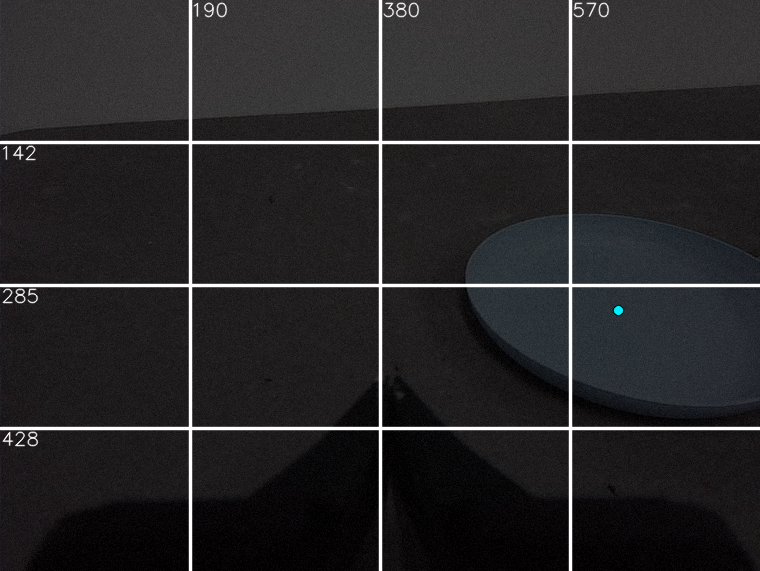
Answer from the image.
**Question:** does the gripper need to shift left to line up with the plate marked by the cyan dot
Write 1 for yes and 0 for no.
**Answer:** 0

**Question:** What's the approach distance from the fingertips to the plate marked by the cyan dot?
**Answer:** 20.9 cm.

